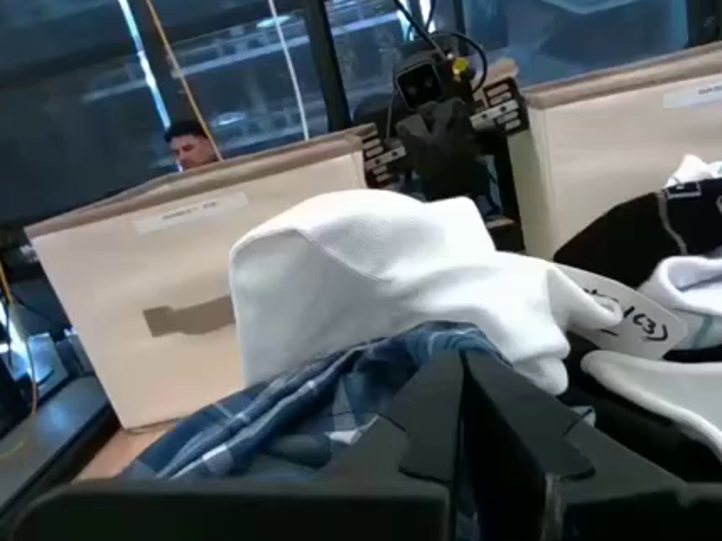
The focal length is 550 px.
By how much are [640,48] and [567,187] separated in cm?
324.3

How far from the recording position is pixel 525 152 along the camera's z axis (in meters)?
0.496

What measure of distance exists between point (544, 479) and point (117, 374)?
0.510 metres

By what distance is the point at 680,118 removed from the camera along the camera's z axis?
39.5 centimetres

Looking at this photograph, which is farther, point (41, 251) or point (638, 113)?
point (41, 251)

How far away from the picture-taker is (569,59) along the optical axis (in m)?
3.154

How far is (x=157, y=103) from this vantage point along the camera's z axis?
11.211ft

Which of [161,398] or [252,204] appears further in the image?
[161,398]

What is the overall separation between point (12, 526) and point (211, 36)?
337.0 centimetres

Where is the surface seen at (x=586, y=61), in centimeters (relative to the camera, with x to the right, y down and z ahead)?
(132.3, -122.8, 313.5)

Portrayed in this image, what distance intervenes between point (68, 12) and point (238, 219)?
11.940 feet

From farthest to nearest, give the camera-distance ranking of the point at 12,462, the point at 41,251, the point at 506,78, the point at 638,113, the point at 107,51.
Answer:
1. the point at 107,51
2. the point at 12,462
3. the point at 506,78
4. the point at 41,251
5. the point at 638,113

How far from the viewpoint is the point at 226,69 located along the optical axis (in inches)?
132.04

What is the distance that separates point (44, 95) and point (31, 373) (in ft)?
5.522

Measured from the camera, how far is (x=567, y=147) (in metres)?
0.411

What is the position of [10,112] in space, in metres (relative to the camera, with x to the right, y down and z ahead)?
(-2.154, -0.977, 3.506)

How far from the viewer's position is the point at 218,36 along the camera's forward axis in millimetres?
3314

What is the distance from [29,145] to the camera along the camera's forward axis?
353.8 cm

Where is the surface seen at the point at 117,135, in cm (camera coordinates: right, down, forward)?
(-150.0, -83.2, 347.8)

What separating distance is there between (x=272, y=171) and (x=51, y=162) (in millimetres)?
3685

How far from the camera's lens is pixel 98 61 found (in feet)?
11.134

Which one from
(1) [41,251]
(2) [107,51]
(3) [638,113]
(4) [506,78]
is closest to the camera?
(3) [638,113]
